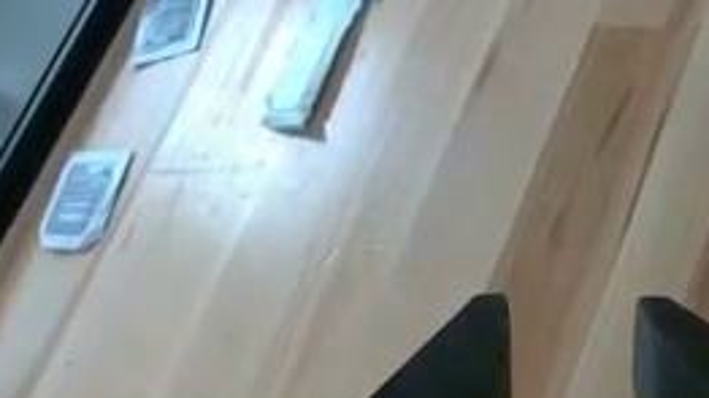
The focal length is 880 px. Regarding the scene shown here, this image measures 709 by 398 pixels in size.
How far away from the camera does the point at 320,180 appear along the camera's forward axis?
382 mm

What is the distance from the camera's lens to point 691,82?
28.6cm

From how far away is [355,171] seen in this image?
371 mm

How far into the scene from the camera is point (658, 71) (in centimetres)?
29.7

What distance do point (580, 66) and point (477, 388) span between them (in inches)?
10.34

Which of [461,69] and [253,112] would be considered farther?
[253,112]

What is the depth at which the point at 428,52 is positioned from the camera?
375 millimetres

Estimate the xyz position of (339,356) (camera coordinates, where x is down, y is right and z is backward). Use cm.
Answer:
(5.9, -0.4, -33.4)

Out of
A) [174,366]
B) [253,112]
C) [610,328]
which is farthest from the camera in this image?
[253,112]

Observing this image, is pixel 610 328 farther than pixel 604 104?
No

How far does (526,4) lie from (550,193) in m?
0.090

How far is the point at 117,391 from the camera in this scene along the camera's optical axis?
40.6 centimetres

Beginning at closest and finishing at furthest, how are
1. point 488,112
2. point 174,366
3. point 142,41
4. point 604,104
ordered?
point 604,104, point 488,112, point 174,366, point 142,41

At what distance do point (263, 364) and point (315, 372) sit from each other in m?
0.028

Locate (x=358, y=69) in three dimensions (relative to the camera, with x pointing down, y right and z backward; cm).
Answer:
(-5.8, 0.3, -39.9)

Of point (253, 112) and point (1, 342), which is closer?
point (253, 112)

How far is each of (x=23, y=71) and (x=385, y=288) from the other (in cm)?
270.1

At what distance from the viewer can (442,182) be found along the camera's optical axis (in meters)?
0.338

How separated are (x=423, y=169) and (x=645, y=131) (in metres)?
0.093

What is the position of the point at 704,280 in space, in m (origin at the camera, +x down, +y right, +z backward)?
(0.025, 0.107, -0.255)

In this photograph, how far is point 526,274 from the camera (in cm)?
29.7

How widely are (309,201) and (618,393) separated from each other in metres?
0.167

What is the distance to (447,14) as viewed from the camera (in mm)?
378
